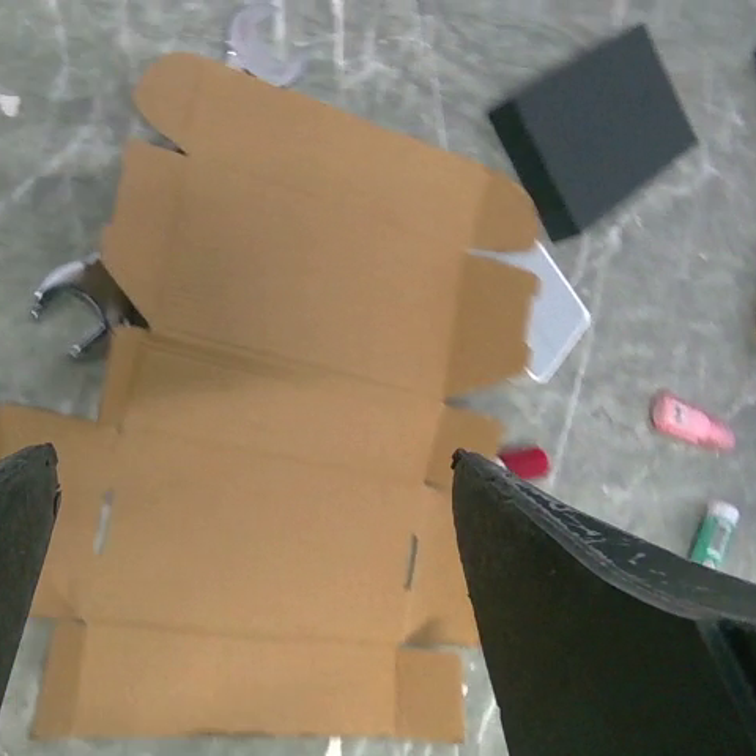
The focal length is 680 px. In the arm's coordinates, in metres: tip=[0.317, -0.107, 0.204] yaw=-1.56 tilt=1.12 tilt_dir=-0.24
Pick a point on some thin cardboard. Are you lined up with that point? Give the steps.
Thin cardboard: at (251, 578)
Going straight down, the gripper lands at: (85, 480)
Offset right in the picture ~ 0.086 m
Offset up in the picture ~ -0.049 m
Picture right, in the arm's axes = (cos(yaw), sin(yaw)) = (cos(-1.56), sin(-1.56)) = (0.011, -1.000)
Picture up, in the arm's axes = (-sin(yaw), cos(yaw)) = (1.000, 0.011)
Move = offset right * picture right + offset up * picture up = 0.086 * (0.011, -1.000) + (-0.049) * (1.000, 0.011) = (-0.048, -0.087) m
Target = tip + move = (0.317, -0.107) + (-0.048, -0.087) = (0.269, -0.194) m
Length of the move = sqrt((-0.048)**2 + (-0.087)**2) = 0.099 m
Lined up (within 0.02 m)? 0.099 >= 0.02, so no
